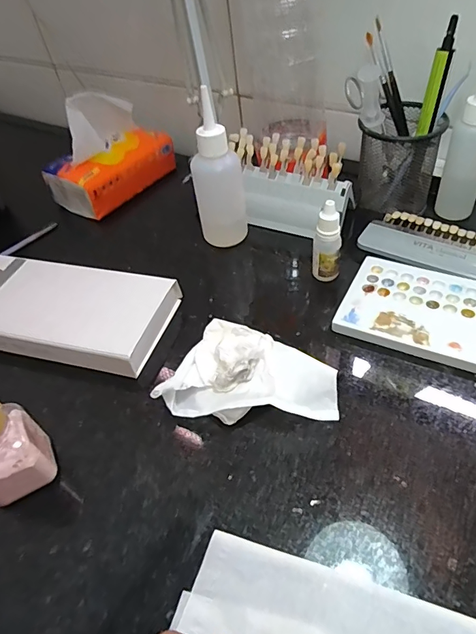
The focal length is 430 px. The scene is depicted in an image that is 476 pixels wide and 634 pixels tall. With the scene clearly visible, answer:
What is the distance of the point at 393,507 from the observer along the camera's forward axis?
251mm

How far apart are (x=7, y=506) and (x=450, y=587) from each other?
10.61 inches

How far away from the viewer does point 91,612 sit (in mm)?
236

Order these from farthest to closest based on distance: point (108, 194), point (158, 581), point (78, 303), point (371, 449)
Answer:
1. point (108, 194)
2. point (78, 303)
3. point (371, 449)
4. point (158, 581)

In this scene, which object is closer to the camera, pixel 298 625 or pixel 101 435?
pixel 298 625

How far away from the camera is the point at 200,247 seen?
45.2 cm

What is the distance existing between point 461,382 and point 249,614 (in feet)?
0.686

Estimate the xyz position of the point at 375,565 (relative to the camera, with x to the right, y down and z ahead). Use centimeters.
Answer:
(7.7, 13.8, 23.2)

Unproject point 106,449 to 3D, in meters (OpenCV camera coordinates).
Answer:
(-0.091, 0.093, 0.304)

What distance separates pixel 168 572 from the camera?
0.800 feet

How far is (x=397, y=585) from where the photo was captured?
224 millimetres

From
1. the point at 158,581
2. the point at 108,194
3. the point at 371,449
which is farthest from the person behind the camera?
the point at 108,194

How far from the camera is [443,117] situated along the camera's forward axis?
0.427 m

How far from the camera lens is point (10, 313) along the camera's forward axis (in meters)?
0.387

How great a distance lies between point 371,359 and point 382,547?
13.5 centimetres

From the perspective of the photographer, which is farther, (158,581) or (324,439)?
(324,439)

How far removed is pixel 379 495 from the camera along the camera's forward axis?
0.841ft

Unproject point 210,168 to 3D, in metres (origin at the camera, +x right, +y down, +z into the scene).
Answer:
(-0.024, -0.137, 0.399)

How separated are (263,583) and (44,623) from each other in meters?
0.120

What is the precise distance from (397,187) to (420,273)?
0.456 feet

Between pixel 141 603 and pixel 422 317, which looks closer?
pixel 141 603

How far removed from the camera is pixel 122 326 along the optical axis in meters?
0.349

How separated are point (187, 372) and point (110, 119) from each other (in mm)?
471
